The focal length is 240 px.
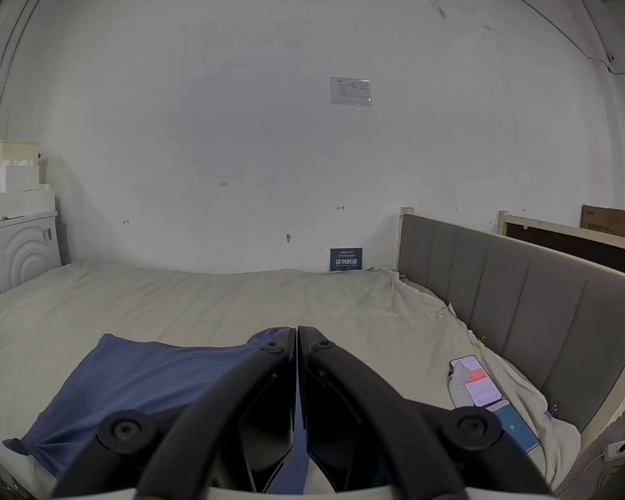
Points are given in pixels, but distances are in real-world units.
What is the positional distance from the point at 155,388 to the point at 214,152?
109.0cm

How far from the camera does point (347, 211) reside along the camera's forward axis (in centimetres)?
124.9

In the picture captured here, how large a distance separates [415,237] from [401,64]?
1.012 meters

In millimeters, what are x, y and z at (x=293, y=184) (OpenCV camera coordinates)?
(-96, -331, 1191)

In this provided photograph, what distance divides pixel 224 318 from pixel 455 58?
1937 mm

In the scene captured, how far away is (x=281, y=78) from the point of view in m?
1.046

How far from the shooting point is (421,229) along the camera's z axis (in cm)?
97.5

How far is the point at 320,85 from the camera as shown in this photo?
107.2cm

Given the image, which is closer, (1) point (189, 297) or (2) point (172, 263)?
(1) point (189, 297)

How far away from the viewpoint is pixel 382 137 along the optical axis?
1169 millimetres

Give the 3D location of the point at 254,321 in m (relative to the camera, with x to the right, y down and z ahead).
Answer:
(-0.185, 0.234, 0.747)

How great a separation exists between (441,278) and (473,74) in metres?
1.426

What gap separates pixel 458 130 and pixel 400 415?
5.303ft

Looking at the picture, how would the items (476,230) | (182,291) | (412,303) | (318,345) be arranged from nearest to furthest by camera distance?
1. (318,345)
2. (476,230)
3. (412,303)
4. (182,291)

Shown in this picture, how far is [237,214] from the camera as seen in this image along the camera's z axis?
120.1 centimetres

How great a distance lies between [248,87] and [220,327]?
3.745ft

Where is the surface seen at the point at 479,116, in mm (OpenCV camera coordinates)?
(1111, -831, 1168)

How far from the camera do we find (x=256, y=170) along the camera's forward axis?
115.6 cm

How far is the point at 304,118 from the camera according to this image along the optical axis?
111.2 centimetres

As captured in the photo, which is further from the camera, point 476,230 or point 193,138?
point 193,138

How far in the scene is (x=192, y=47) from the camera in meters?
0.933

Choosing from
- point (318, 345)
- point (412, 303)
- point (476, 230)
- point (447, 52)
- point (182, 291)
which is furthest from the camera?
point (447, 52)

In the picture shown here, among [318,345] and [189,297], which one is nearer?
[318,345]
